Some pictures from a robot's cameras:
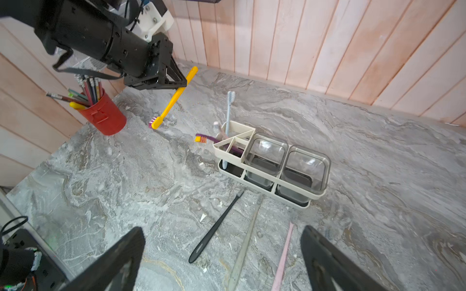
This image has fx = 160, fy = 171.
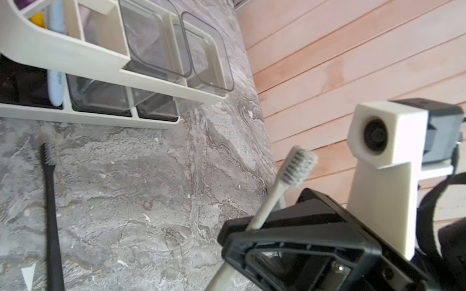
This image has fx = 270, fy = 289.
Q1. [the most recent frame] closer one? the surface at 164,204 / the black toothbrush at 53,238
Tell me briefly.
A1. The black toothbrush at 53,238, by the look of it.

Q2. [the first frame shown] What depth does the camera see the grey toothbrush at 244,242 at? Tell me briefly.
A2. It's about 34.9 cm away.

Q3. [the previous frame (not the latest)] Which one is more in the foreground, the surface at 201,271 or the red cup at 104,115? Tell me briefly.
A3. The surface at 201,271 sits closer.

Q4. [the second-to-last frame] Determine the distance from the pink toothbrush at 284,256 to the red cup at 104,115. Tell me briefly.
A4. Approximately 60.5 cm.

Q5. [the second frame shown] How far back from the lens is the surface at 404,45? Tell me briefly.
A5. I'd estimate 59.9 cm.

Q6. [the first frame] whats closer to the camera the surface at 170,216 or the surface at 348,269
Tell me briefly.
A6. Looks like the surface at 348,269.

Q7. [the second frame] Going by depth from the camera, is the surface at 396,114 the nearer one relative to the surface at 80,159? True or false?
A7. True

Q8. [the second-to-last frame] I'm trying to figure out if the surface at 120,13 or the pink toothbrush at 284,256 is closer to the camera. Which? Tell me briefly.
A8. The surface at 120,13, it seems.

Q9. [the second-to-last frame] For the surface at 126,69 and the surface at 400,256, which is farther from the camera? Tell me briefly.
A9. That's the surface at 400,256.

